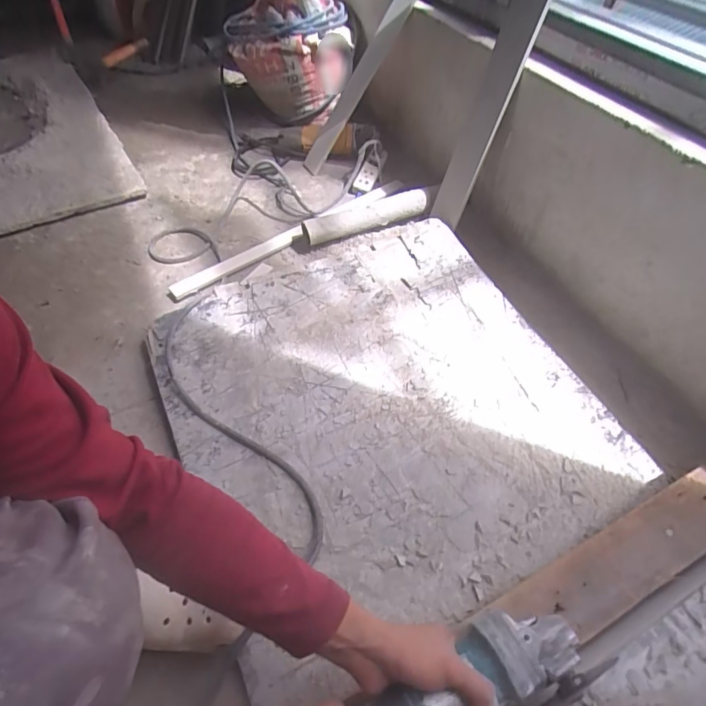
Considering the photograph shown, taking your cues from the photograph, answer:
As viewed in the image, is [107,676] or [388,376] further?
[388,376]

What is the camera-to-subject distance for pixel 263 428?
663 millimetres

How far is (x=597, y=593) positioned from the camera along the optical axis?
0.500 metres

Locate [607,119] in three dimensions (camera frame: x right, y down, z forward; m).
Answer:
(0.360, -0.330, 0.638)

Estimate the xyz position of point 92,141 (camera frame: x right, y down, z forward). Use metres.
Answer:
(-0.591, -0.480, 1.024)

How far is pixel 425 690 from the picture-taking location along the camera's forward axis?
380 millimetres

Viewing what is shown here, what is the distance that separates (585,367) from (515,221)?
34.2 centimetres

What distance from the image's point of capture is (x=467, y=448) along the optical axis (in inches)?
25.59

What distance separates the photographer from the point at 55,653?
179mm

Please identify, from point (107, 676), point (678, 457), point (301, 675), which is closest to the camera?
point (107, 676)

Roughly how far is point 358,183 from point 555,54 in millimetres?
437

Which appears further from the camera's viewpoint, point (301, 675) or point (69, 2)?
point (69, 2)

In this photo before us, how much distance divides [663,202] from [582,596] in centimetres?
51.6

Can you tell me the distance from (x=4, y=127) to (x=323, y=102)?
728 mm

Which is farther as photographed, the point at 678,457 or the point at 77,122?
the point at 77,122

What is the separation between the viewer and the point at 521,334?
2.501ft

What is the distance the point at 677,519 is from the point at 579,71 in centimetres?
64.9

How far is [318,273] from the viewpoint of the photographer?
0.825m

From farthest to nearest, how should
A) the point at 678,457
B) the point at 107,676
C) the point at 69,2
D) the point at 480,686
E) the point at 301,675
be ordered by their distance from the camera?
the point at 69,2, the point at 678,457, the point at 301,675, the point at 480,686, the point at 107,676

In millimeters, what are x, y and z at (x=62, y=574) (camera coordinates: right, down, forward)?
(-125, 95, 194)

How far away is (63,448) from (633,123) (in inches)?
28.95

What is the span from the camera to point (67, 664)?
0.597ft

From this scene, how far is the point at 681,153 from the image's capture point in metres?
0.558
